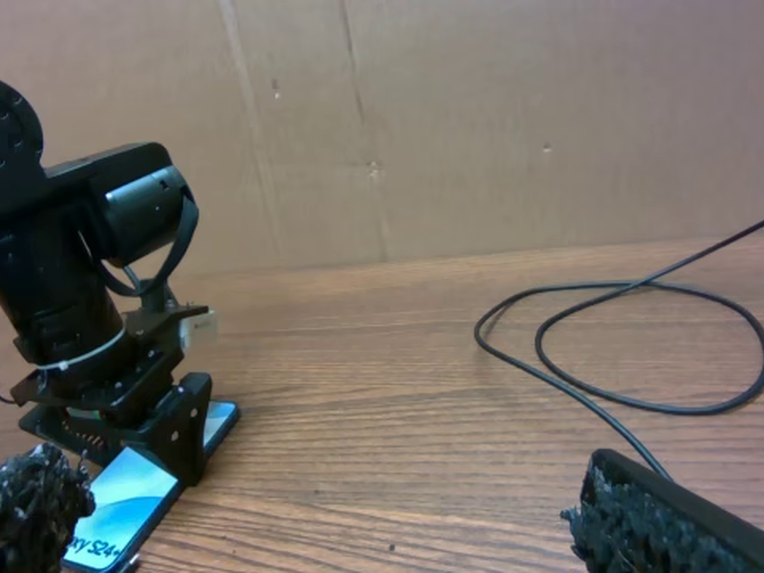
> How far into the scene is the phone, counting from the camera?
36.2 centimetres
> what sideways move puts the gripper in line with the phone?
14.1 centimetres left
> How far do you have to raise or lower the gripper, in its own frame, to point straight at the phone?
21.0 centimetres down
